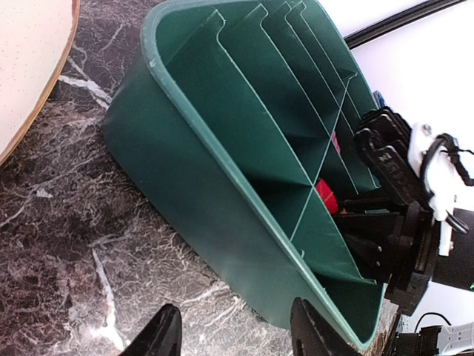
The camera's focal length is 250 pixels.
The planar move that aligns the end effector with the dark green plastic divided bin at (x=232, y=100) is 0.001 meters to the left and 0.068 meters up.
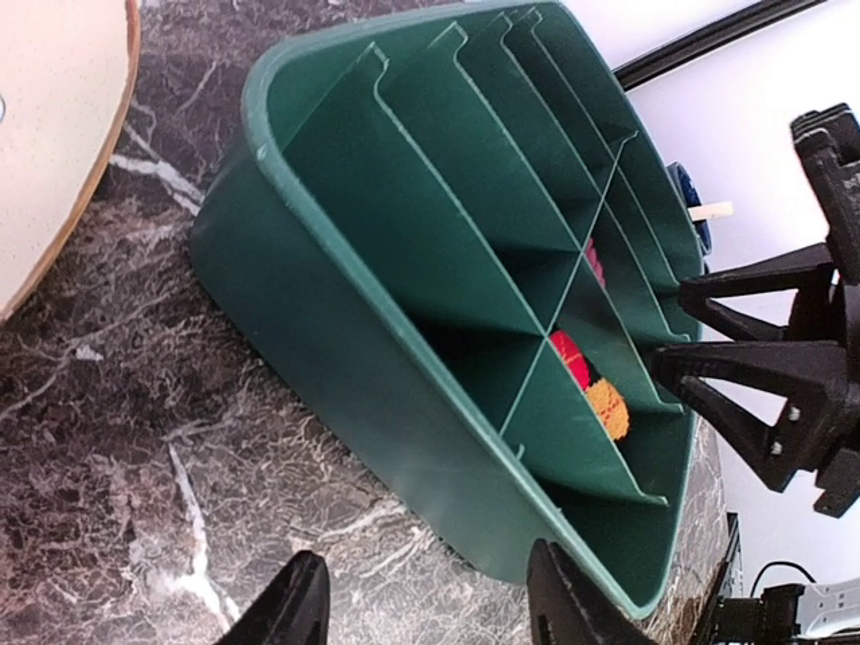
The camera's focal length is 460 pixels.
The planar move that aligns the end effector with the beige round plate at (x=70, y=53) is 0.124 meters to the left and 0.127 meters up.
